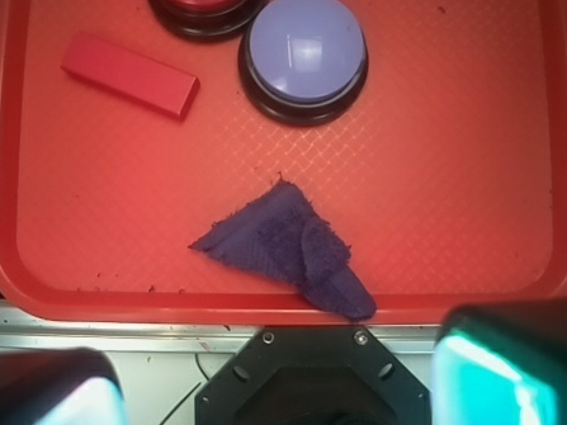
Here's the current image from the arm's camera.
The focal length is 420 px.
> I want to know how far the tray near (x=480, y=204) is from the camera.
28.5 cm
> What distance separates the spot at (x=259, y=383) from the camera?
25.7 cm
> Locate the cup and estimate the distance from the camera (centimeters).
can't see any cup
